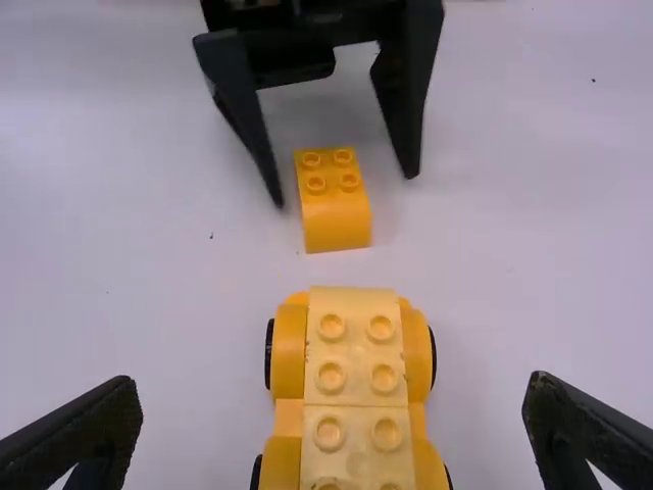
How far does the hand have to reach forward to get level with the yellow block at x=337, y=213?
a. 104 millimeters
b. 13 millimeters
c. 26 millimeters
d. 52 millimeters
a.
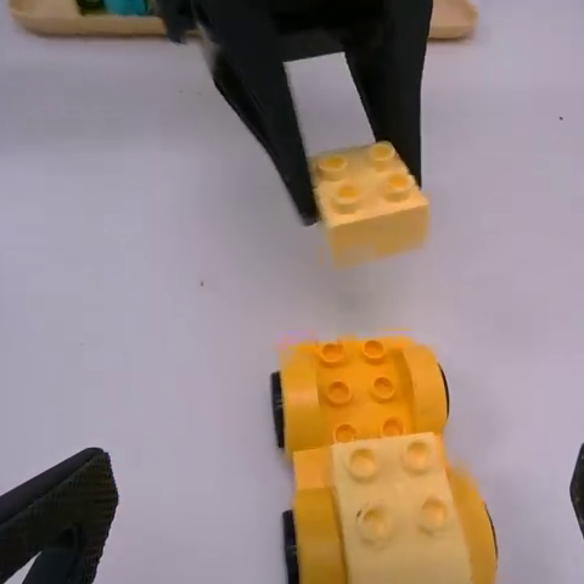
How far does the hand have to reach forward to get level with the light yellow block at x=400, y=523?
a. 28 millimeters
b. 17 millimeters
b.
